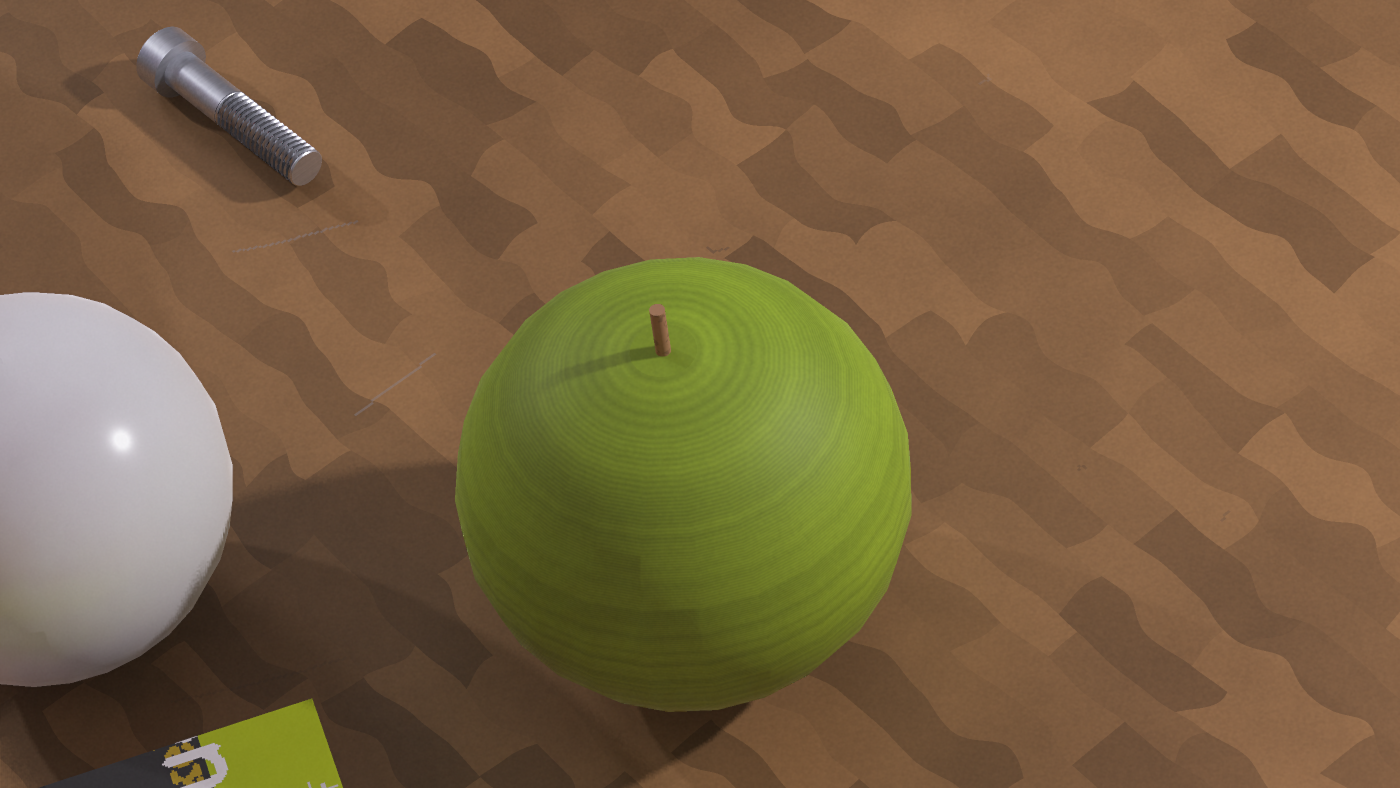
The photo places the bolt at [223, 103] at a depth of 83 cm.
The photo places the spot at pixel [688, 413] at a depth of 70 cm.
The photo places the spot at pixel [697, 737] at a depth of 74 cm.
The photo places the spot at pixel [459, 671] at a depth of 75 cm.
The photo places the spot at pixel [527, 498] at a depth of 70 cm.
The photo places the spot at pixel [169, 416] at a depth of 73 cm.
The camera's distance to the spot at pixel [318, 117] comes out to 84 cm.
